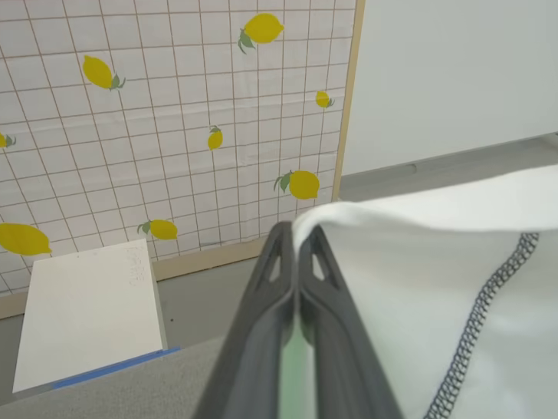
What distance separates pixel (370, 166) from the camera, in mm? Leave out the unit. 1155
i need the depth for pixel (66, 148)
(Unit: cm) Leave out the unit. 62.6
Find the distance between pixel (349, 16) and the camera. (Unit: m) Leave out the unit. 0.681
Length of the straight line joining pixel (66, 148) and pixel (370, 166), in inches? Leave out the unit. 32.8
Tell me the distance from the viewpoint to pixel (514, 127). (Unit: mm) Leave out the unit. 1327
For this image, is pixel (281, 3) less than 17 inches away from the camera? No.
